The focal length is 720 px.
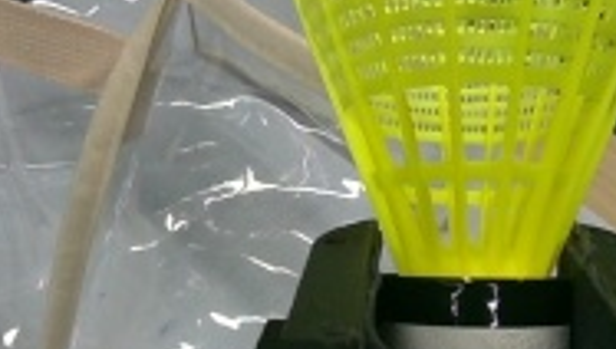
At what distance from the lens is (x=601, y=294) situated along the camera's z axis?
0.080m

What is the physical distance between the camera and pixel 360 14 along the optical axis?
86mm

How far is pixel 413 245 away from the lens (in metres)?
0.093

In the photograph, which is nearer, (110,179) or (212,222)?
(110,179)

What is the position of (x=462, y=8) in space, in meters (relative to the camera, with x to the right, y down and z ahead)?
(0.018, -0.019, 0.081)

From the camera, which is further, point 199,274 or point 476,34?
point 199,274

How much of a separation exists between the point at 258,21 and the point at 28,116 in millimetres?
276

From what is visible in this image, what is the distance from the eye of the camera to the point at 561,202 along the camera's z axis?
0.089m

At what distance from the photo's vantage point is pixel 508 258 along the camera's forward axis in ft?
0.300

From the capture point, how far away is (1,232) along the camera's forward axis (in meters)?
0.374

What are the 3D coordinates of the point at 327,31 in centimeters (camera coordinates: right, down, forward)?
(0.3, -1.7, 8.9)

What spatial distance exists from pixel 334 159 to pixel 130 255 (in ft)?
0.417

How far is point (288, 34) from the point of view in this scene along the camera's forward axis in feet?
0.583

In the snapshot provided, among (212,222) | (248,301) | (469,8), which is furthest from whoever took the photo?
(212,222)

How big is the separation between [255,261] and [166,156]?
86 mm

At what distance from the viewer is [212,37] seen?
491 millimetres

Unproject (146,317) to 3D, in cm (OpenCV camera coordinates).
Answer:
(-7.5, 6.8, 34.7)

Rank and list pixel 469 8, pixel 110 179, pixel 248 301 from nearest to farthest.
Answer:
1. pixel 469 8
2. pixel 110 179
3. pixel 248 301

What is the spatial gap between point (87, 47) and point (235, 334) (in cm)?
15.3

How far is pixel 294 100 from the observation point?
454 mm

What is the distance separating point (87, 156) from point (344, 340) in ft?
0.564

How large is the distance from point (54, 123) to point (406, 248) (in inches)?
14.36

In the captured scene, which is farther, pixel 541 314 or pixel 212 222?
pixel 212 222
